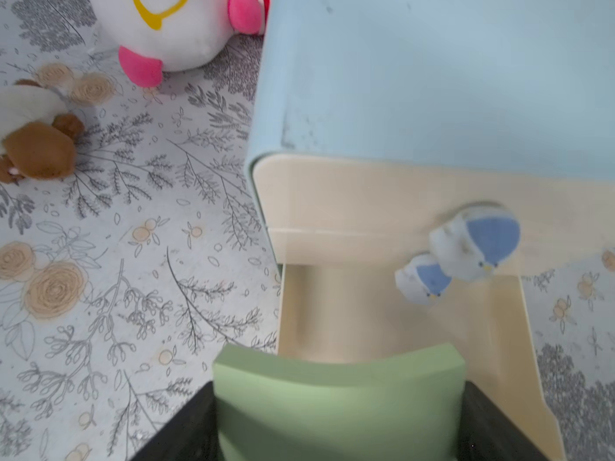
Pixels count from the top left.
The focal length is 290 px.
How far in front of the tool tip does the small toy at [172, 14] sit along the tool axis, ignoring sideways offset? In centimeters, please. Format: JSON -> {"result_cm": 22.6}
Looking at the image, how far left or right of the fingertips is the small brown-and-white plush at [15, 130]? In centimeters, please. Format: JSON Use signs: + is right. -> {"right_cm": -25.1}
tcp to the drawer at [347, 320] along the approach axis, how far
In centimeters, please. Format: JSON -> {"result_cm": 11.6}
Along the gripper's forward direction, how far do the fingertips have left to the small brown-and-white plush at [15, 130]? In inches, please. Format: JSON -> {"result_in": 6.7}
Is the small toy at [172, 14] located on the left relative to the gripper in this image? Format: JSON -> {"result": true}
